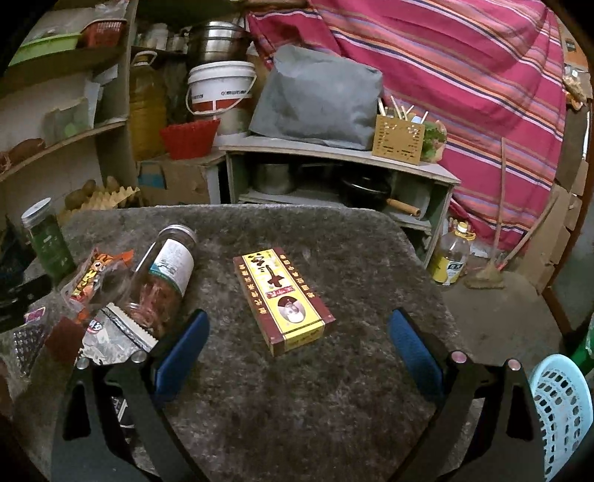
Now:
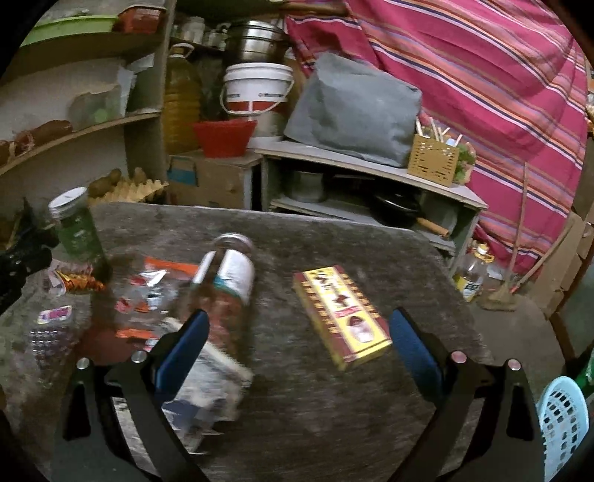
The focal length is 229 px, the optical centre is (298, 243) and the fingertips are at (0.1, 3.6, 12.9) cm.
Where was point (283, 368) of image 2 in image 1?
[215, 351]
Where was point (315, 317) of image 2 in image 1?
[249, 299]
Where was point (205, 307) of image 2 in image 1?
[144, 294]
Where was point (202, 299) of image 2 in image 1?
[143, 286]
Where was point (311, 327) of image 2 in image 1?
[246, 309]
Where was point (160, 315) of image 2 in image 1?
[106, 303]
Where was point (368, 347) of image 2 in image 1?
[299, 328]
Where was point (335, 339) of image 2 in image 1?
[264, 320]
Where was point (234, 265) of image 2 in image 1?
[170, 252]
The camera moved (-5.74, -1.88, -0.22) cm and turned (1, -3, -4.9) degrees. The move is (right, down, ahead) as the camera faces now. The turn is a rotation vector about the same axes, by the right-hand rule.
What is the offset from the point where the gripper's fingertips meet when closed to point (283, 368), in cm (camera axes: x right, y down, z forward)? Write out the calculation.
Same point in image 1: (215, 351)
Lens distortion: too large to triangulate
Depth ≈ 17.7 cm
Right of the camera ≈ -1.3 cm
Down from the camera ≈ 10.9 cm
From the fingertips = (right, down, depth) - fingertips = (-1.3, 10.9, 17.7) - (0.1, 3.6, 12.9) = (-1.4, 7.3, 4.8) cm
Between the fingers? no
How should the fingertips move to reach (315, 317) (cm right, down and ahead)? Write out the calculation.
Same point in image 1: (249, 299)
Lens distortion: small
Without the rotation = (249, 299) rotated by (-1, 3, 4.9) degrees = (256, 299)
Disparity in x = 256 - 315 = -59 px
Pixels from centre = 256 - 298 = -42 px
Depth = (focal length × move right - pixels from centre × move ahead) / disparity = (229 × (-5.74) - (-42) × (-0.22)) / (-59) = (-1314.46 - 9.24) / (-59) = -1323.7 / (-59) = 22.4 cm
Right of the camera ≈ 1.7 cm
Down from the camera ≈ 7.6 cm
From the fingertips = (right, down, depth) - fingertips = (1.7, 7.6, 22.4) - (0.1, 3.6, 12.9) = (1.6, 4.0, 9.5) cm
Between the fingers? no
